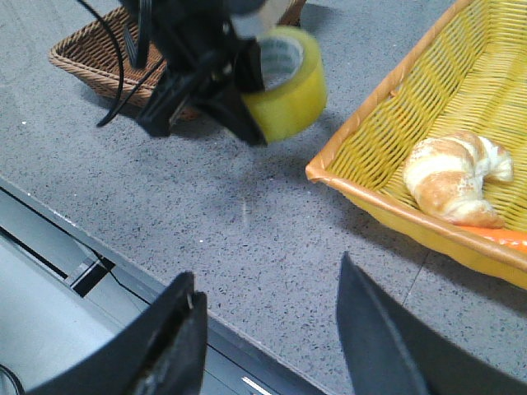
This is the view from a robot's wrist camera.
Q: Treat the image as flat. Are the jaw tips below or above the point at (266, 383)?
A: Above
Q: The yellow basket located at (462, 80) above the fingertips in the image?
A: Yes
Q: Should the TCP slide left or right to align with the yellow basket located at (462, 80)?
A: Right
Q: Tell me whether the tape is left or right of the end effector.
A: Right
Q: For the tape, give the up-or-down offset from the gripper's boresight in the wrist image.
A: 1.9 cm up
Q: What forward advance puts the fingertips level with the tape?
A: 24.4 cm
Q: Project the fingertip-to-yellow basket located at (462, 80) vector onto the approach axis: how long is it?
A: 38.4 cm
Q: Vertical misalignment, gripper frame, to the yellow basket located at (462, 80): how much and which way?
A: 2.2 cm up
